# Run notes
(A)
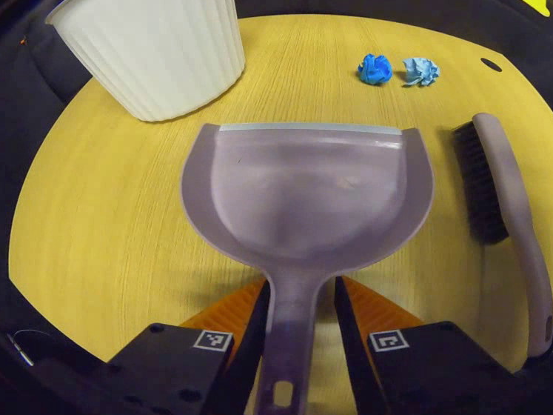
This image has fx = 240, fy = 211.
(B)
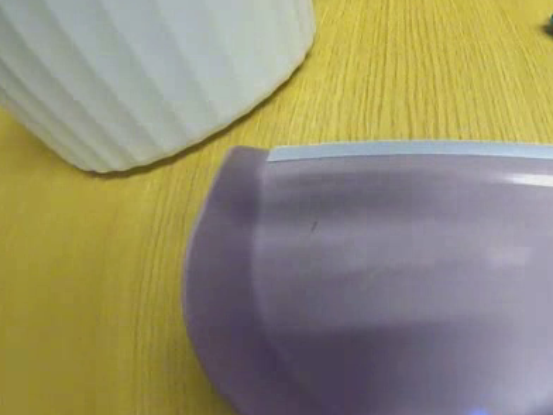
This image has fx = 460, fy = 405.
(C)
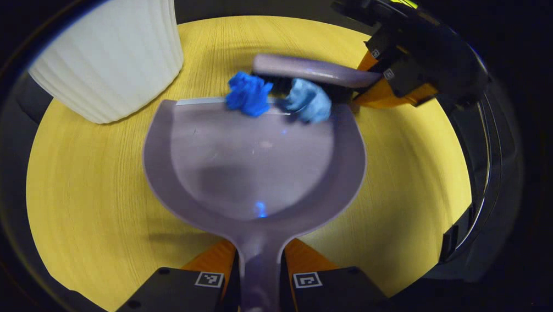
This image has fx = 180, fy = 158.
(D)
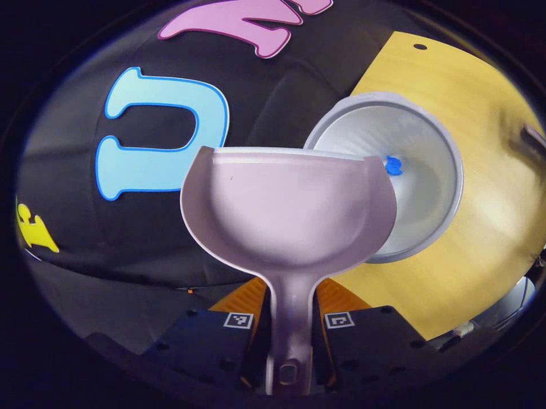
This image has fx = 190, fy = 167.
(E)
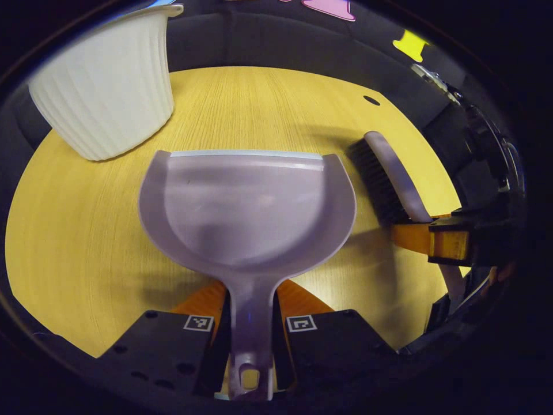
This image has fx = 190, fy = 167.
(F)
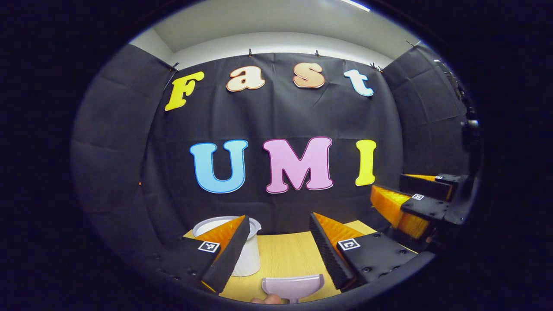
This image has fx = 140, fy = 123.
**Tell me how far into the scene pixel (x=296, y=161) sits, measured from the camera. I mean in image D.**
Around 16.2 centimetres.

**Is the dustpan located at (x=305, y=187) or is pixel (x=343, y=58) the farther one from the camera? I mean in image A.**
Pixel (x=343, y=58) is further.

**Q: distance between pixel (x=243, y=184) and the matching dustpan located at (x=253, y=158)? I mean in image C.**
Just about 2.9 centimetres.

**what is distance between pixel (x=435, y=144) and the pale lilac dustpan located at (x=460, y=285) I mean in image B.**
They're about 6.6 centimetres apart.

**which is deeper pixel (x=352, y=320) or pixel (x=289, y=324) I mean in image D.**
That would be pixel (x=289, y=324).

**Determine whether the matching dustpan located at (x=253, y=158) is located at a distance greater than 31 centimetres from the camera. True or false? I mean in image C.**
false

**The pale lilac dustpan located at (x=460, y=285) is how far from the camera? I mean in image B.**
14.7 centimetres or so.

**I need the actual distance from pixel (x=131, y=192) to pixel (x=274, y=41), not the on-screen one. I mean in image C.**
Roughly 32.5 centimetres in a straight line.

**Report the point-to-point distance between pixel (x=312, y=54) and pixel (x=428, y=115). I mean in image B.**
Roughly 9.3 centimetres in a straight line.

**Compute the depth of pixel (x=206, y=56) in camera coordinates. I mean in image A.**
Around 17.4 centimetres.

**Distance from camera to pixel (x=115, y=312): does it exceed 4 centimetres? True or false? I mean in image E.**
true

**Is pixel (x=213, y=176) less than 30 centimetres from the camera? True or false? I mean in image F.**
false

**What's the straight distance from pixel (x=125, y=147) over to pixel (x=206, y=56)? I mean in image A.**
It's about 15.4 centimetres.

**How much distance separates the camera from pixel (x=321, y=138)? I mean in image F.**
Approximately 50.1 centimetres.

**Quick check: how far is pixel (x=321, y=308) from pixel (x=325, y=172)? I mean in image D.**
I get 12.8 centimetres.

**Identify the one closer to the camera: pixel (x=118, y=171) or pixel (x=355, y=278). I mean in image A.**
It looks like pixel (x=355, y=278) is nearer.

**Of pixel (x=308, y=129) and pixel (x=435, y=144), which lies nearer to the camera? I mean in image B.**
Pixel (x=435, y=144) is closer.

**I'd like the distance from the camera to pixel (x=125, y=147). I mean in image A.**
23.7 centimetres or so.

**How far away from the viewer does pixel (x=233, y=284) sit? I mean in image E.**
Maybe 10.5 centimetres.

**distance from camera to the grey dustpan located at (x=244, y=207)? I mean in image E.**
Somewhere near 15.3 centimetres.

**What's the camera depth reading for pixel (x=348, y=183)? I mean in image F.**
53.1 centimetres.

